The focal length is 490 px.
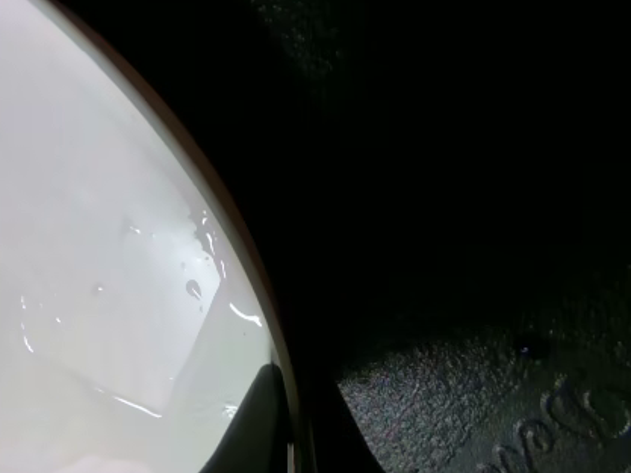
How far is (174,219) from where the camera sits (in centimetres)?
9.8

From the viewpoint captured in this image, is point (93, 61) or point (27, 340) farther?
point (27, 340)

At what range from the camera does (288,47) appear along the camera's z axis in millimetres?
78

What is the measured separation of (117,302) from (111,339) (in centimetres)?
1.1

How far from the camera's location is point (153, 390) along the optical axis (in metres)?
0.12

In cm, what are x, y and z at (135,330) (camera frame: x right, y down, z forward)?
(-4.2, 2.2, 11.2)

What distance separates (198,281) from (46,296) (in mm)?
43

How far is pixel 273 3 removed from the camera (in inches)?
2.99

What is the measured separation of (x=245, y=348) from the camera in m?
0.10

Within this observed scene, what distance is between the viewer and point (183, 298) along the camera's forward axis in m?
0.10

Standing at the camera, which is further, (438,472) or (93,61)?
(438,472)

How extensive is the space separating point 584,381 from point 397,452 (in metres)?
0.04

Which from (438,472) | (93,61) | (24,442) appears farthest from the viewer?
(24,442)

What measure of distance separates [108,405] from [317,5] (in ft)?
0.35

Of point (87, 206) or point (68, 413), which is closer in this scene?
point (87, 206)

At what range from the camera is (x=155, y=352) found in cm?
11.3

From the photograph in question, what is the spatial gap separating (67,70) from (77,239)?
0.120ft

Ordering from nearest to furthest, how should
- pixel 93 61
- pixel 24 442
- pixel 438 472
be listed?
pixel 93 61 < pixel 438 472 < pixel 24 442

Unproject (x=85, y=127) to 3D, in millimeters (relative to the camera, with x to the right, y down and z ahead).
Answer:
(-45, -21, 93)

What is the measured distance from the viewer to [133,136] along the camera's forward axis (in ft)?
0.30

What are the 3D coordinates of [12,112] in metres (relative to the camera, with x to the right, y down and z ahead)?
(-0.062, -0.025, 0.095)

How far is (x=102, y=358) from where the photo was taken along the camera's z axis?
4.65 inches
